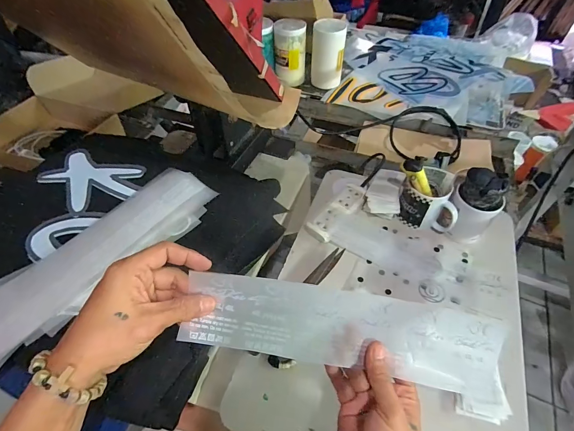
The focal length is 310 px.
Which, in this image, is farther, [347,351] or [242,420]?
[242,420]

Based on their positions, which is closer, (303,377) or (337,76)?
(303,377)

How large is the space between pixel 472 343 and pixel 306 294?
7.20 inches

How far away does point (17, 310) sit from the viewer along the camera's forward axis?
0.366 meters

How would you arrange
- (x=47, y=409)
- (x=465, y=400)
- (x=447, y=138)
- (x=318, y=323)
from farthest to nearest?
(x=447, y=138) → (x=465, y=400) → (x=318, y=323) → (x=47, y=409)

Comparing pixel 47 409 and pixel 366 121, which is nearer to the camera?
pixel 47 409

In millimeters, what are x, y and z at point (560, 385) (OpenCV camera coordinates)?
(944, 588, 1080)

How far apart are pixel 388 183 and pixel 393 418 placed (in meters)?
0.452

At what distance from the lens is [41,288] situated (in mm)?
383

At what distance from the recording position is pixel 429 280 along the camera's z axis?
558mm

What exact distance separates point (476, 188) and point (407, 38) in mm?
909

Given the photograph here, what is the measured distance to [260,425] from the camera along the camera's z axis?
43.0cm

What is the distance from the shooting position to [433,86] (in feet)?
2.922

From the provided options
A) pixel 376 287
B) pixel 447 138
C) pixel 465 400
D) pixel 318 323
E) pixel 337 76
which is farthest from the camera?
pixel 337 76

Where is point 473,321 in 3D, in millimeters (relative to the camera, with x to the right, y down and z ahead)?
(195, 110, 326)

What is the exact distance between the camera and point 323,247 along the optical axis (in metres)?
0.602

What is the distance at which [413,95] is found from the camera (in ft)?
2.918

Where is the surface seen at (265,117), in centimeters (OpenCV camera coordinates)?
(-3.1, -14.0, 44.8)

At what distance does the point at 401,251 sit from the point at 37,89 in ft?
3.150

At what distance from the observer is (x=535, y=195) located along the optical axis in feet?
3.149

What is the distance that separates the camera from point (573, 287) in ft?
2.132

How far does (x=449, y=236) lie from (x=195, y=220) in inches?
18.68

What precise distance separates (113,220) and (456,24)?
8.354 ft
